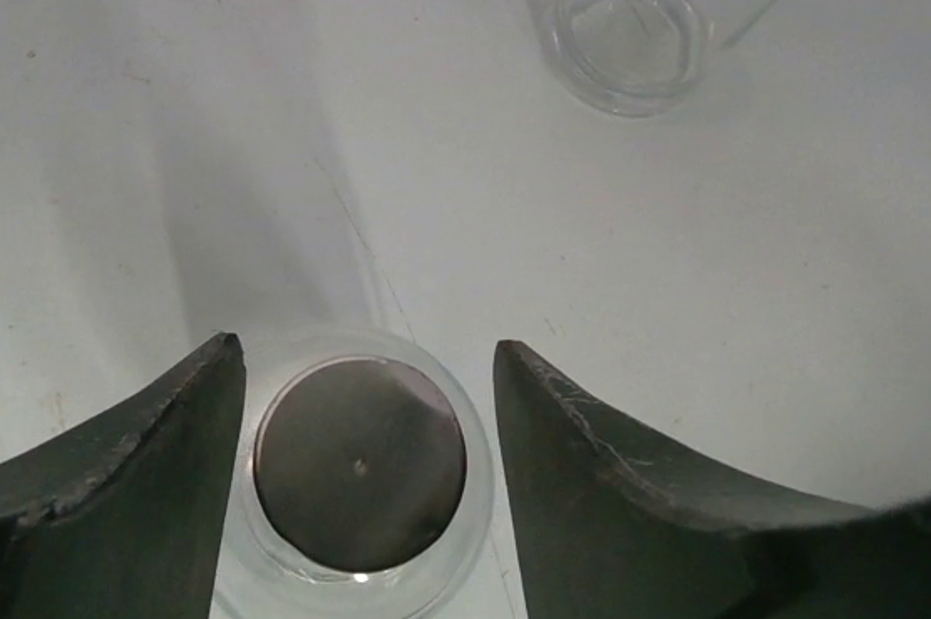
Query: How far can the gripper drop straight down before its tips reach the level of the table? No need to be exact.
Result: The tips are 20 cm up.
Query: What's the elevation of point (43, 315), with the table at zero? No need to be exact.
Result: Its height is 0 cm.
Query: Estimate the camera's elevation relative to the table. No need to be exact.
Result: The camera is at 34 cm.
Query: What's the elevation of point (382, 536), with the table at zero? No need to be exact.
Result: It's 23 cm up.
